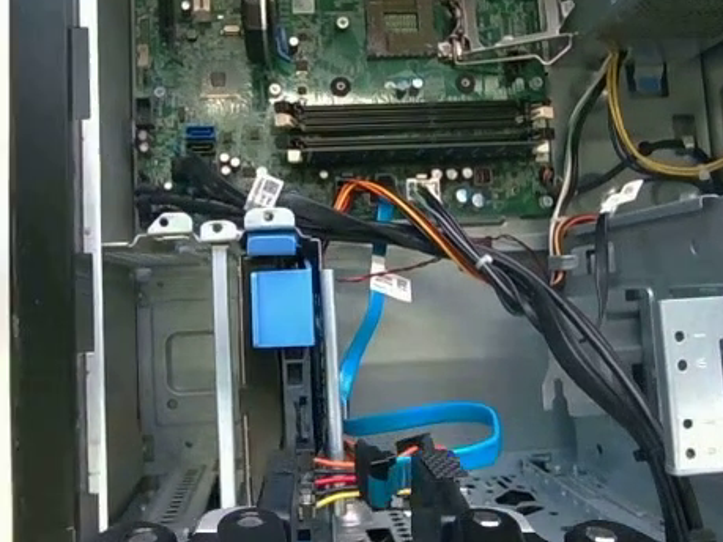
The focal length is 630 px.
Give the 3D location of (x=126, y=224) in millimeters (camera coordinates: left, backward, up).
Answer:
(118, -307, 23)

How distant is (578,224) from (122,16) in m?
0.276

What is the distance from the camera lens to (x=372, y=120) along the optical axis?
355 millimetres

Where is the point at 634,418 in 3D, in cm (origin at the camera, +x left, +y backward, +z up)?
(-10.8, -25.8, -5.8)

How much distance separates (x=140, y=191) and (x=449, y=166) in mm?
175

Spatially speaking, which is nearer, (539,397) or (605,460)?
(605,460)

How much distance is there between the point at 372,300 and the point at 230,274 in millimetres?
107

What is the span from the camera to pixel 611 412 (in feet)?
0.862

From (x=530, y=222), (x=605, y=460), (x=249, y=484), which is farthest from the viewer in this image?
(x=530, y=222)

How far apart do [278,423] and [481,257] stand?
0.462 feet

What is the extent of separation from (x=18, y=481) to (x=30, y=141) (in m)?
0.106

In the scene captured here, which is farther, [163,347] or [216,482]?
[163,347]

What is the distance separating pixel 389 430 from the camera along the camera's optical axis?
0.260 metres

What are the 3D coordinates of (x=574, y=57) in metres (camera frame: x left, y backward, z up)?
(-0.128, -0.378, 0.129)

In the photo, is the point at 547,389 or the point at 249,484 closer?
the point at 249,484

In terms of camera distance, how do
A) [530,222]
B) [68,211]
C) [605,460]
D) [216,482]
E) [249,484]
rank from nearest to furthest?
1. [68,211]
2. [249,484]
3. [216,482]
4. [605,460]
5. [530,222]

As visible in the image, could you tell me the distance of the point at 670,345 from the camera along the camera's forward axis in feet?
0.744

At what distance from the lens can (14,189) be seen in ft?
0.619

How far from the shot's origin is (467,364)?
0.385m

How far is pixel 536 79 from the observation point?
0.377 m

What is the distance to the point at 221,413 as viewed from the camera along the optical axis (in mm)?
213

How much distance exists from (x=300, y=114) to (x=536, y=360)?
0.204 m

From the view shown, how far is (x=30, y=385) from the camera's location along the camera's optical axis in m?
0.187
